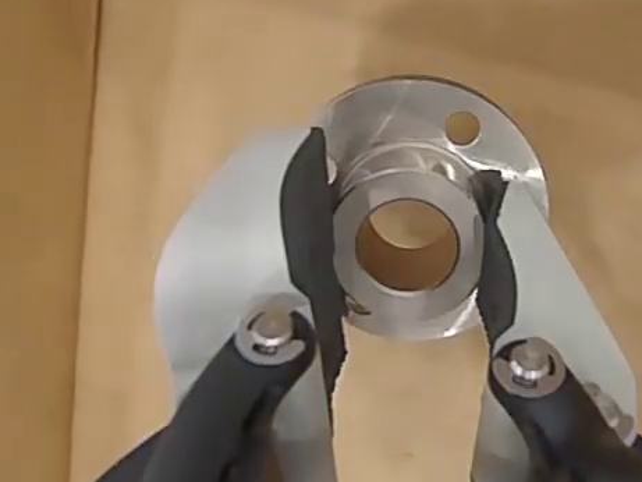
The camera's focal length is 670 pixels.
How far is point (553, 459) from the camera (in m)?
0.08
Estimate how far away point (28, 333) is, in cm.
19.1
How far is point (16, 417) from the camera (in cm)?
19.6
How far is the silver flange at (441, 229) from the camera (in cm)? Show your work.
Actual size ≈ 5.1 cm
Opposite edges: (421, 78), (455, 333)
Size in pixels = √((455 − 421)² + (333 − 78)²) = 257 px
Depth = focal length × actual size / size in pixels = 670 × 5.1 / 257 = 13.3 cm
